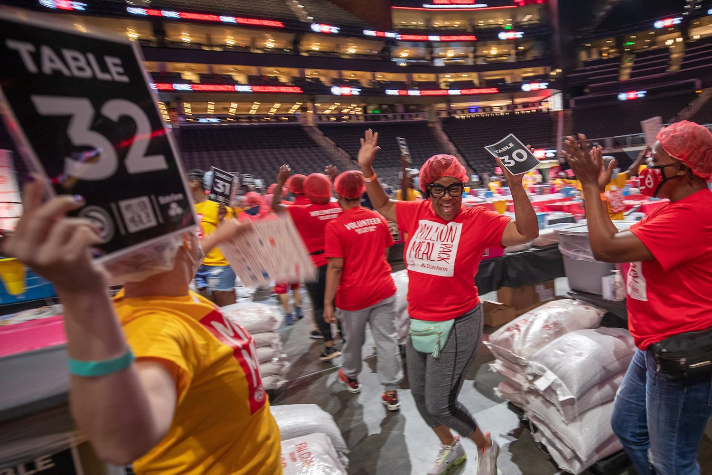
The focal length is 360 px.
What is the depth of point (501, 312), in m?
3.938
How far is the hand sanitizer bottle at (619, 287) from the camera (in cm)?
256.2
